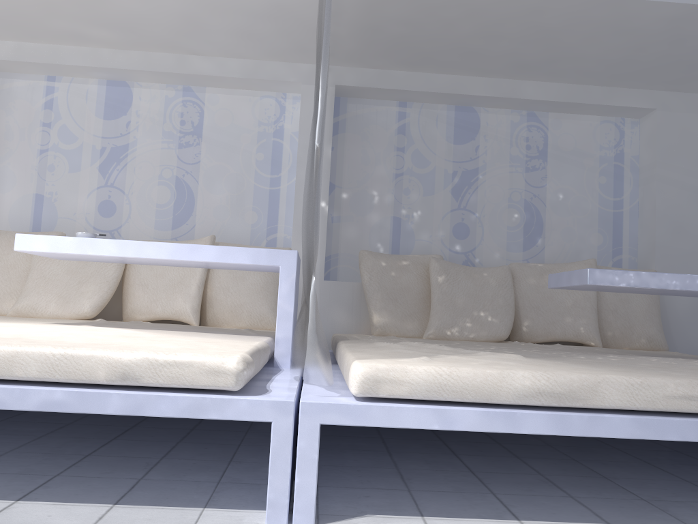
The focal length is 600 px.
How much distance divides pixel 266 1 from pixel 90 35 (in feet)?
3.82

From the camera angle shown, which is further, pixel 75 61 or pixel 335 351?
pixel 75 61

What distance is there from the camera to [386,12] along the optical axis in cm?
298

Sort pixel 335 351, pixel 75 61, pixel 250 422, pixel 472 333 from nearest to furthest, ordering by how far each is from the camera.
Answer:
pixel 335 351, pixel 250 422, pixel 472 333, pixel 75 61

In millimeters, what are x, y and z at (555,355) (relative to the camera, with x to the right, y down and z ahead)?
(780, 355, 2288)

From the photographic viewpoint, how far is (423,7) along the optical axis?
114 inches

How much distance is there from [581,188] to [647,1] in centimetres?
135

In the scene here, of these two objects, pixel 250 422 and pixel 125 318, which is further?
pixel 125 318

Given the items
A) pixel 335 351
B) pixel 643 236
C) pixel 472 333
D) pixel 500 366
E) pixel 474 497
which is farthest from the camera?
pixel 643 236

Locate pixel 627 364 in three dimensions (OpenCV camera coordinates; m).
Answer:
(0.95, 0.35, 2.07)

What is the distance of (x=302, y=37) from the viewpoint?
3294 millimetres

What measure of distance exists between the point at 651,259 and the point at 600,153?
75cm

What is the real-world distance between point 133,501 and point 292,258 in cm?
105

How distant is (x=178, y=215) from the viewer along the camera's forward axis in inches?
147

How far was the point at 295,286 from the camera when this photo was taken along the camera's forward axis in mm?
2323

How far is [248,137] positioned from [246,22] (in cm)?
79

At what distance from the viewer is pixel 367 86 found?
366 cm

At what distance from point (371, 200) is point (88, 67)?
1.86 meters

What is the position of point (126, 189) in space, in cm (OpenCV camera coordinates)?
(-137, -45, 373)

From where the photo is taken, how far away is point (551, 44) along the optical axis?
127 inches

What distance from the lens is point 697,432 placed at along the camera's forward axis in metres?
1.54

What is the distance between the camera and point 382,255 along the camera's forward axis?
140 inches

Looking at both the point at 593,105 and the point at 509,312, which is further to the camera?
the point at 593,105
